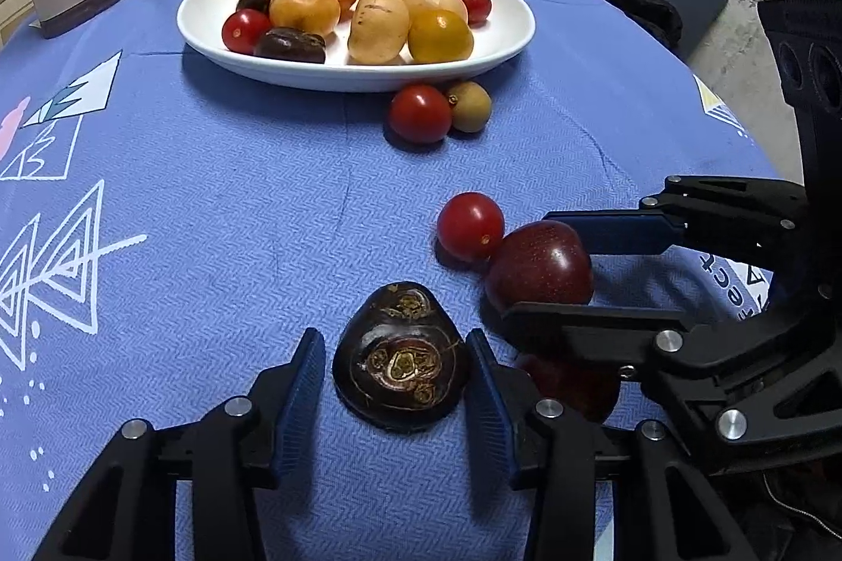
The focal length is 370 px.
Vertical direction in the photo, the dark brown fruit at (541, 262) to the dark wrinkled fruit at (401, 362): down.
Horizontal move in the image needed to bring the dark brown fruit at (541, 262) to the dark wrinkled fruit at (401, 362): left.
the location of the white plate at (507, 31) relative to the dark wrinkled fruit at (401, 362), in camera left/right, up/down, forward/back: 79 mm to the right, 189 mm up and 119 mm forward
Pushing the dark brown fruit at (541, 262) to the white plate at (507, 31) moves it, in depth from the camera, farther
